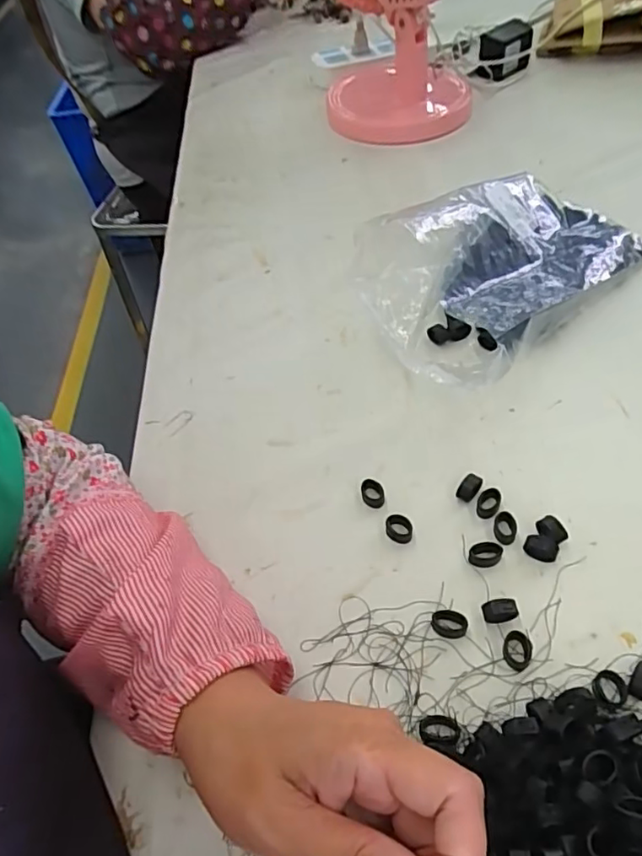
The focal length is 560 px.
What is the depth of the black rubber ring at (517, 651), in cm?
32.0
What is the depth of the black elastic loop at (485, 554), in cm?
35.6
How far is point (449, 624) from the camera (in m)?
0.328
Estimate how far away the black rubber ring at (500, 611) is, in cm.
33.0
